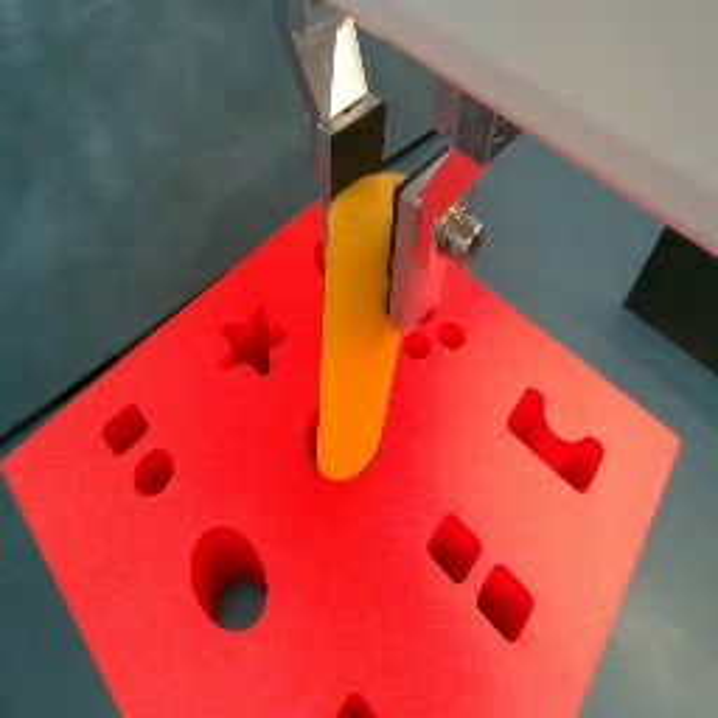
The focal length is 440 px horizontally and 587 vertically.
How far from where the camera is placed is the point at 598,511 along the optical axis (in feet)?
0.64

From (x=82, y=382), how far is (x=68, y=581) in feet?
0.44

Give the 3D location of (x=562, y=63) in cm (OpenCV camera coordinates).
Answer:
(3.0, -3.1, 6.1)

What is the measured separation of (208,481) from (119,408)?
0.190 ft

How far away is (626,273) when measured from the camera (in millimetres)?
341

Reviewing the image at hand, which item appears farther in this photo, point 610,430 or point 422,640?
point 610,430

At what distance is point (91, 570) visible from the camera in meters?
0.18

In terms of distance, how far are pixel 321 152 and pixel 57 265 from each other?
0.23 meters

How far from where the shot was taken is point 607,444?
0.21m

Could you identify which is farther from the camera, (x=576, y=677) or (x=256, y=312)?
(x=256, y=312)

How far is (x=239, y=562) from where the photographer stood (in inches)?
8.36

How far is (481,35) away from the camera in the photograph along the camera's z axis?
6.7cm

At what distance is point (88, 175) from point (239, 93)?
11.5cm

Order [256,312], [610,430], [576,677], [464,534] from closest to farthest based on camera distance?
[576,677], [464,534], [610,430], [256,312]

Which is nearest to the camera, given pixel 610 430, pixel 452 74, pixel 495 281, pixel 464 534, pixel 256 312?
pixel 452 74

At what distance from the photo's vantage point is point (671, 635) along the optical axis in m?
0.22

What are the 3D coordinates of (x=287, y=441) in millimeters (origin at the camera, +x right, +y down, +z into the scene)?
(-30, 28, 208)

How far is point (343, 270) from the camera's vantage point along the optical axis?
13.2 centimetres

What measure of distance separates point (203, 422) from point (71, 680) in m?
0.11

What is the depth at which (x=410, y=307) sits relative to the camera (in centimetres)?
12.7

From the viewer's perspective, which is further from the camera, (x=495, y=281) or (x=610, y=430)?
(x=495, y=281)

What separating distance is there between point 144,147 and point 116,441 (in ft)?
0.53

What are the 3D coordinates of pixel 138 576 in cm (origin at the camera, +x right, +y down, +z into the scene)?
(-8.6, 6.5, 17.7)
